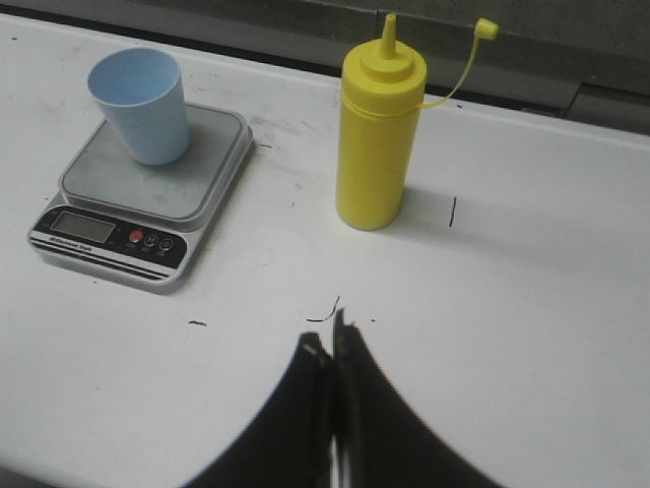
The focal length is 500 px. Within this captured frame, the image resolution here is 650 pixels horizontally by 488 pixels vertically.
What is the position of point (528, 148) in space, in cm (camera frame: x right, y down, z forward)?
(22.4, -9.0, 54.5)

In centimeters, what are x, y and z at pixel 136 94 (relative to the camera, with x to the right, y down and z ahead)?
(-16.5, -12.3, 45.0)

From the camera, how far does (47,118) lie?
1.847 feet

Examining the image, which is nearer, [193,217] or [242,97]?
[193,217]

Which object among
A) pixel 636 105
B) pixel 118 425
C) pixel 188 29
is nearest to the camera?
pixel 118 425

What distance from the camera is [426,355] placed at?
0.409m

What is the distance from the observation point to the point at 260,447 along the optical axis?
69 mm

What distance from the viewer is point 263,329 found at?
419 millimetres

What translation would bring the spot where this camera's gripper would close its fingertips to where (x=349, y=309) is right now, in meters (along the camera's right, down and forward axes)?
(0.021, 0.035, 0.316)

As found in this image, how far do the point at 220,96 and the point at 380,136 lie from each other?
0.281 metres

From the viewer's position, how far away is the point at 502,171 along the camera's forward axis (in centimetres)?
52.7

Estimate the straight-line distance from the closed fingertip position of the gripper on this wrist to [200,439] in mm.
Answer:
294

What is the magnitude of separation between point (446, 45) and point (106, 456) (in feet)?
1.612

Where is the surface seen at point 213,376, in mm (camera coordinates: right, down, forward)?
(-85, 114, 397)

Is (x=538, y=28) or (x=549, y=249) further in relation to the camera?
(x=538, y=28)

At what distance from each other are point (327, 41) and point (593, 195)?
0.332 m

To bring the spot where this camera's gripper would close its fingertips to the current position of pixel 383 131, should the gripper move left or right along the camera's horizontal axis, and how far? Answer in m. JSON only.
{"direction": "right", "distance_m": 0.043}

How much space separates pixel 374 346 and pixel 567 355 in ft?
0.512

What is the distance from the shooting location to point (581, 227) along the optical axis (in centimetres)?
48.6

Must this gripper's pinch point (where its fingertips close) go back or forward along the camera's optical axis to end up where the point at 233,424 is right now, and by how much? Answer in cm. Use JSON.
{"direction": "forward", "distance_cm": 25.9}

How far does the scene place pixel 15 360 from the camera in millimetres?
401

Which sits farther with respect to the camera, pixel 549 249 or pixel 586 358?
pixel 549 249

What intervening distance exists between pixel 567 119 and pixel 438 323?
316 mm

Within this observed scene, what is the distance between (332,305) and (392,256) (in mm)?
76

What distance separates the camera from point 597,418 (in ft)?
1.249

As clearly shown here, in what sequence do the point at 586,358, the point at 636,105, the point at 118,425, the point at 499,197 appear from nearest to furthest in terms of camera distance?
the point at 118,425 < the point at 586,358 < the point at 499,197 < the point at 636,105

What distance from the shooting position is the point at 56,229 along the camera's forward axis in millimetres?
448
